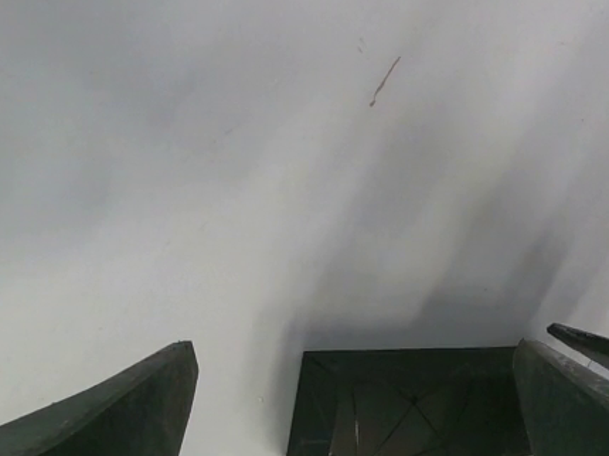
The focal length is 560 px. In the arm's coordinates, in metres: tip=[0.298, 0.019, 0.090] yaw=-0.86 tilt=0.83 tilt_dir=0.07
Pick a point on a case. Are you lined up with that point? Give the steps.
Case: at (395, 412)
Where the gripper would land if lowered straight down: (242, 280)
Offset right in the image: about 0.054 m
Offset up in the image: about -0.061 m
Image right, in the arm's axes = (cos(yaw), sin(yaw)) = (cos(-0.86), sin(-0.86)) = (0.652, -0.758)
Image up, in the arm's axes = (-sin(yaw), cos(yaw)) = (0.758, 0.652)
Move = offset right * image right + offset up * image up = 0.054 * (0.652, -0.758) + (-0.061) * (0.758, 0.652) = (-0.011, -0.081) m
Goal = tip + move = (0.298, 0.019) + (-0.011, -0.081) = (0.287, -0.062) m
Distance to move = sqrt((-0.011)^2 + (-0.081)^2) = 0.082 m
Lined up (within 0.02 m)? 0.082 >= 0.02, so no
